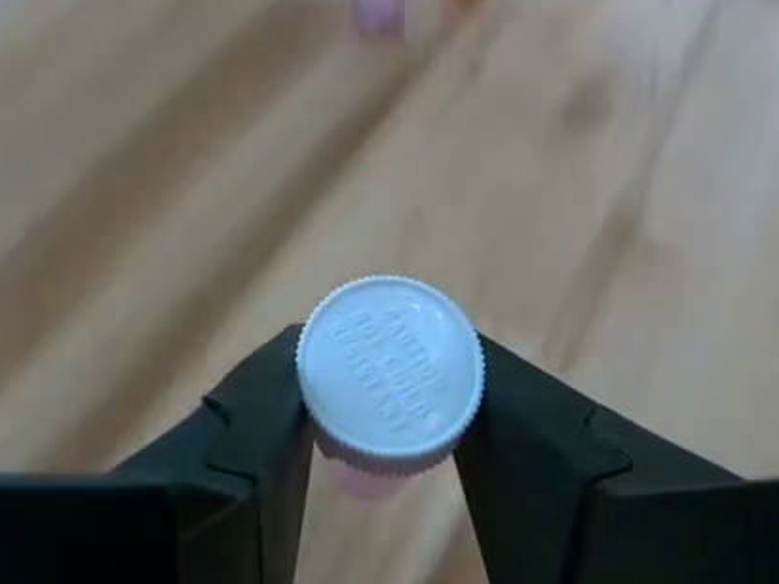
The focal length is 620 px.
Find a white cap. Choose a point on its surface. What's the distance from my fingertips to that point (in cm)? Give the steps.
Where the fingertips would meet: pixel (389, 356), depth ≈ 11.0 cm
White cap: pixel (390, 358), depth ≈ 8.3 cm
Ahead = object depth − fingertip depth = 8.3 − 11.0 = -2.7 cm
Right of the fingertips ≈ -0.2 cm
Down from the fingertips ≈ -0.4 cm
Straight-line distance = √(ahead² + right² + down²) = √((-2.7)² + (-0.2)² + (-0.4)²) = 2.7 cm
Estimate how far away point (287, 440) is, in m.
0.07
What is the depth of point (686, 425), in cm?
17.4
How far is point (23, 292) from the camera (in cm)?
20.6
